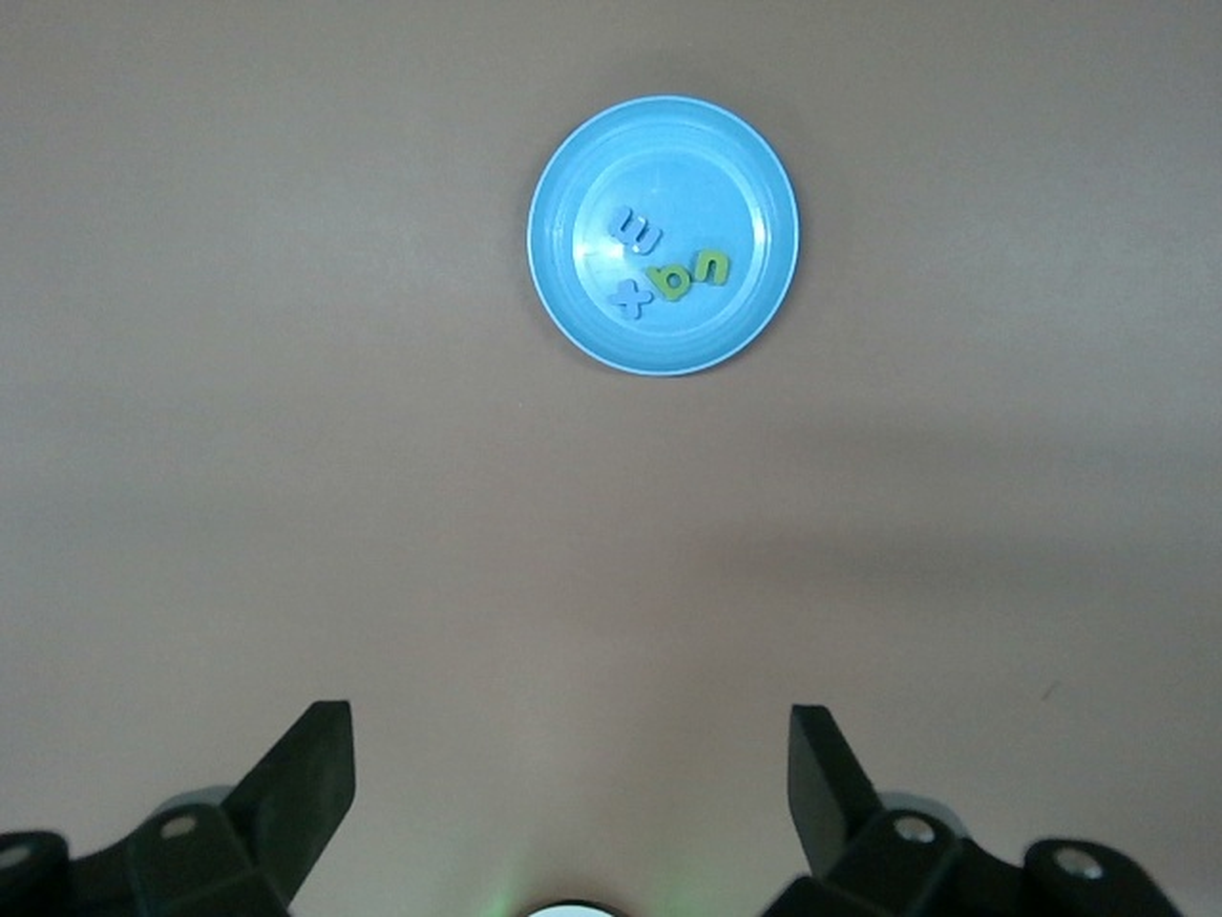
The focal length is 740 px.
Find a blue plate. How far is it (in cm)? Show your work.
Pixel: (663, 209)
Edge pixels: (662, 96), (662, 373)
Size in the image = 373 - 96 = 277 px
Physical size ≈ 19.8 cm
Distance from the camera = focal length * physical size / size in the image = 740 * 19.8 / 277 = 52.9 cm
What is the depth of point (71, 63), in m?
0.576
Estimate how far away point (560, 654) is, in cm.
63.8
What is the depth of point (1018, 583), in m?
0.597
